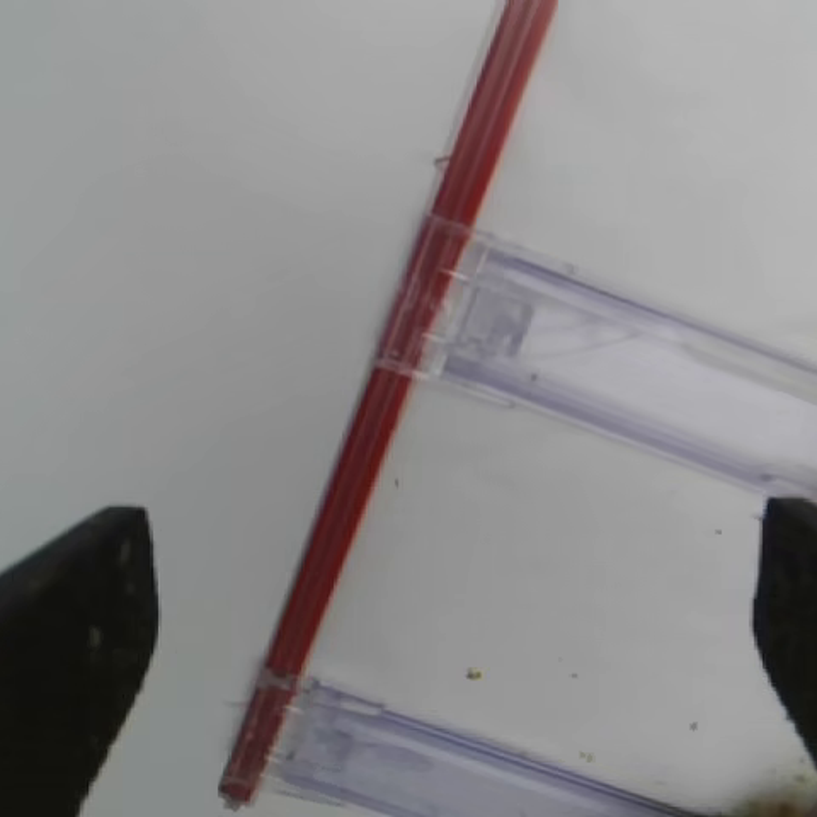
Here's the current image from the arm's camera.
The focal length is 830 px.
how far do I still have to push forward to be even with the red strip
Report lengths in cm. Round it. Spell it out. nine centimetres
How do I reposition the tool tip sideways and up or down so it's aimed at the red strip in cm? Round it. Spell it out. right two centimetres / up seven centimetres
